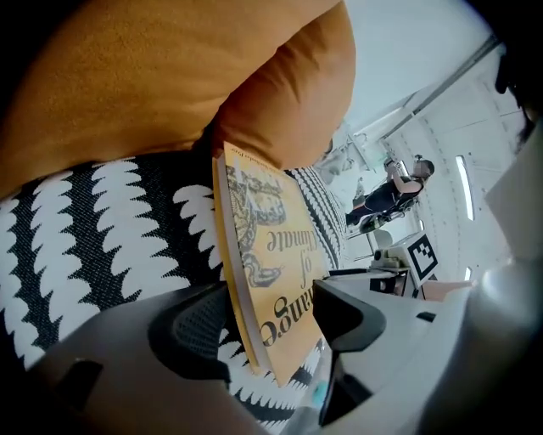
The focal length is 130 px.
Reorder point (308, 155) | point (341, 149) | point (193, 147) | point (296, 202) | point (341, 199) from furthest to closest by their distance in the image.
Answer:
point (341, 199)
point (341, 149)
point (308, 155)
point (296, 202)
point (193, 147)

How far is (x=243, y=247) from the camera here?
0.330 ft

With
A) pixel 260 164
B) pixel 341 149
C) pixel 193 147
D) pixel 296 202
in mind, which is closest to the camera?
pixel 193 147

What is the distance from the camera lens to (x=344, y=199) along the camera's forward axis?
70.9 centimetres

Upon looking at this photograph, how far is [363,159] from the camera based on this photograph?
1029mm

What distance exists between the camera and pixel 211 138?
0.152 m

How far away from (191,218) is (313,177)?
48.7cm

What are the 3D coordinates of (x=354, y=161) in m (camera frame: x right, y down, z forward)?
(0.553, -0.375, 0.703)

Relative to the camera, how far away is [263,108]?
0.129 meters

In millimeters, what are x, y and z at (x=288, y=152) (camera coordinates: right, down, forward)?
(35, -123, 222)

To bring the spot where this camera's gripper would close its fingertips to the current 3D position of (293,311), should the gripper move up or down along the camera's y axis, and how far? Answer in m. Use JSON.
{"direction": "down", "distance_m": 0.036}

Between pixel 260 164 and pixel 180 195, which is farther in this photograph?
pixel 260 164

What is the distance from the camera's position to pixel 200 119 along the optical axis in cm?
9.2

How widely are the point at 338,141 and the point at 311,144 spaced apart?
1.291 ft

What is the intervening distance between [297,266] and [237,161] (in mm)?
136

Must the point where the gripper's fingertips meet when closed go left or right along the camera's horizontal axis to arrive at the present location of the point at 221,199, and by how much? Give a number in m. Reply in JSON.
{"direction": "left", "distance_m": 0.053}

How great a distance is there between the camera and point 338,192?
2.179ft

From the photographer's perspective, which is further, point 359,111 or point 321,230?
point 359,111

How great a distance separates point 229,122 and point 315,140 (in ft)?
0.791

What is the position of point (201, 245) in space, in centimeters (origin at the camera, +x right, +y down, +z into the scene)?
(-5.9, 2.4, 10.4)

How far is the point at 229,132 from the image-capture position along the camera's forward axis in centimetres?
14.5

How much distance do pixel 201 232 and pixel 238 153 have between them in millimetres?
101

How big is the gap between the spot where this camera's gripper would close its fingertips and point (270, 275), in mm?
8

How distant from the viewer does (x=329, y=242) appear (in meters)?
0.363

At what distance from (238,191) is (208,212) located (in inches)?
1.48

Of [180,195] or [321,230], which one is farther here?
[321,230]

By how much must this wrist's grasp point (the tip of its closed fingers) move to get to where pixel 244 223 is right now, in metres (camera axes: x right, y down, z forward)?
(-0.029, -0.049, 0.002)
